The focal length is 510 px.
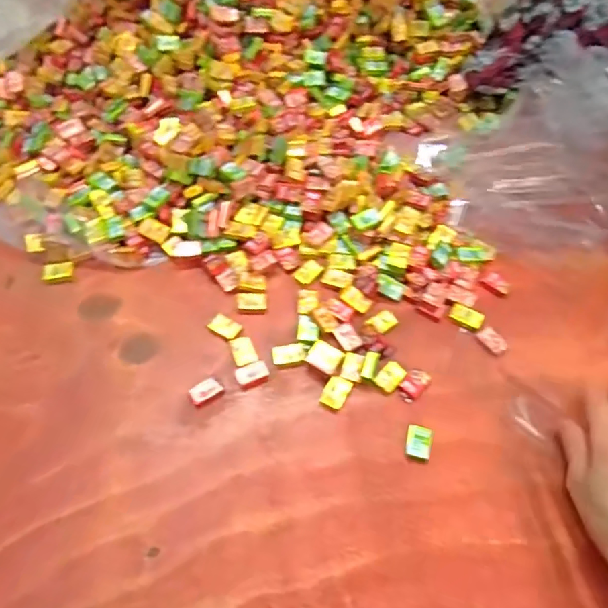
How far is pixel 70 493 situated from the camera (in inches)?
15.02

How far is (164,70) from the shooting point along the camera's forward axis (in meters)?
0.570

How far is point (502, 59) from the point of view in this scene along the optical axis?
563 mm

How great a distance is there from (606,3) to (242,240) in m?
0.531

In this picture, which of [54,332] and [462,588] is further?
[54,332]

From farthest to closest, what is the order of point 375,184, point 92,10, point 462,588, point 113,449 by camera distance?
point 92,10 → point 375,184 → point 113,449 → point 462,588

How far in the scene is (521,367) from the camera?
1.443 feet

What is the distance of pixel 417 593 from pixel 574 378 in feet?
0.721

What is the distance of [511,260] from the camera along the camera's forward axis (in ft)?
1.622

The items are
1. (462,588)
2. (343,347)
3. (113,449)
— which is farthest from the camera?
(343,347)

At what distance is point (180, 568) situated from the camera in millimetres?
360

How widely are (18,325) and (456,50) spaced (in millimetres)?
560

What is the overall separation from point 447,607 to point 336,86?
532mm

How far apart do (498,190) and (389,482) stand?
306 millimetres

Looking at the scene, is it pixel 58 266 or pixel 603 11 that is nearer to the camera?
pixel 58 266

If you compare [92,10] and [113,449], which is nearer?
[113,449]

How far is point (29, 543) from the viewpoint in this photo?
366 mm

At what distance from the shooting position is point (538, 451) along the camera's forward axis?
0.400m

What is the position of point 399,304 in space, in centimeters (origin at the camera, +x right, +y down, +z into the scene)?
(8.8, 0.0, 46.6)

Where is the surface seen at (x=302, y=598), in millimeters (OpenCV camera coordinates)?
(-1, 205, 353)

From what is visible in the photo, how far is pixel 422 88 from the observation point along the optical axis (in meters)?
0.608

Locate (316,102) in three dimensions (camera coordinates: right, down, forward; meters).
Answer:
(0.014, -0.233, 0.587)

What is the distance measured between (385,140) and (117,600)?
488mm
